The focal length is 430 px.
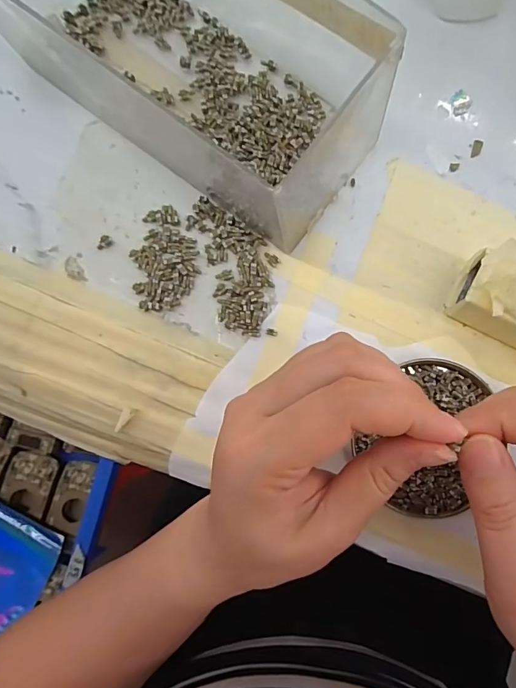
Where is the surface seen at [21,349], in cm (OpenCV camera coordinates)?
(-11.0, 0.6, 24.7)

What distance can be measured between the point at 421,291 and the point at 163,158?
156 millimetres

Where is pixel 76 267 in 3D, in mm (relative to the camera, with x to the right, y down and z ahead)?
(-88, -37, 259)

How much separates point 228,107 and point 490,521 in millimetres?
240

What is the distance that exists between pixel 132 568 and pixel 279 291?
16.1 cm

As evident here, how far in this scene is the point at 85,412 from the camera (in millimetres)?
237

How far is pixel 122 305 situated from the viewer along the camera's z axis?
248 mm

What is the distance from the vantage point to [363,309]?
23.0 cm

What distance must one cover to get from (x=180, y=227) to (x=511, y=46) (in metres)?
0.220

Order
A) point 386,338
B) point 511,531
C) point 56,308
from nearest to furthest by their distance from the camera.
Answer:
point 511,531, point 386,338, point 56,308

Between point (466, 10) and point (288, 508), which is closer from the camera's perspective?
point (288, 508)

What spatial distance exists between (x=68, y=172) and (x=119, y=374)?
0.380ft

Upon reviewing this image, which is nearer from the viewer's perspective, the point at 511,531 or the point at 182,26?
the point at 511,531

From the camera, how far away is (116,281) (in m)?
0.254

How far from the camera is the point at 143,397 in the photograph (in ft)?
0.762

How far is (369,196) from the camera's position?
240mm

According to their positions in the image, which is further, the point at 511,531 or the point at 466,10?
the point at 466,10

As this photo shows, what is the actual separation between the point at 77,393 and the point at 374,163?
0.650ft

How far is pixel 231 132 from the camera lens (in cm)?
24.7

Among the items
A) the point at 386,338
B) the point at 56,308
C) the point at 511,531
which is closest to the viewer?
the point at 511,531

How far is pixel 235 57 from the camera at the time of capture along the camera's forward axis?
261 millimetres

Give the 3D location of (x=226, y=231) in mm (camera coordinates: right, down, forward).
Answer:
(-11, -58, 245)

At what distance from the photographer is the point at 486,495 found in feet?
0.432
